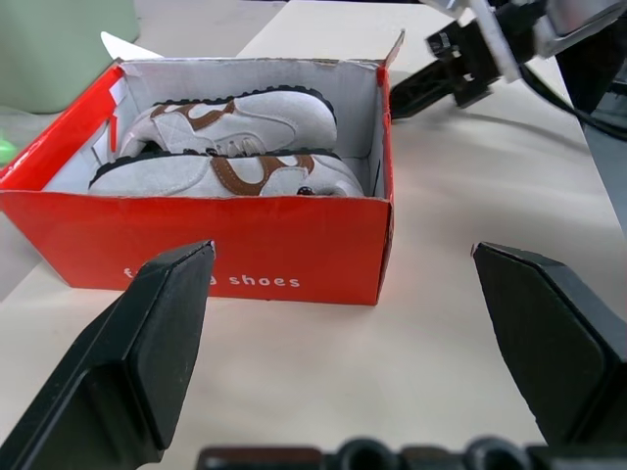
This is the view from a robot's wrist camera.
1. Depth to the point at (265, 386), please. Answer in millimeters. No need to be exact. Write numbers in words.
one hundred ninety-one millimetres
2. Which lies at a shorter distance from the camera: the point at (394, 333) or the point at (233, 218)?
the point at (233, 218)
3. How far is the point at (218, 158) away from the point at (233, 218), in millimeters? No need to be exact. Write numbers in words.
fifty-nine millimetres
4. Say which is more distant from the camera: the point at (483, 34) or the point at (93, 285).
the point at (483, 34)
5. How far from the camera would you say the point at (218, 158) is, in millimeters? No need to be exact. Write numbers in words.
two hundred twenty-four millimetres
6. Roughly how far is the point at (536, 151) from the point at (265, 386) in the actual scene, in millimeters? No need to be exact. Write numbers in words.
two hundred eighty-eight millimetres
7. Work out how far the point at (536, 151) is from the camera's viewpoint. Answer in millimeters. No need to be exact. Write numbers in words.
three hundred twenty millimetres
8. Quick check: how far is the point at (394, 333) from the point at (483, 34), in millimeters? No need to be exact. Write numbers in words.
two hundred thirty-five millimetres
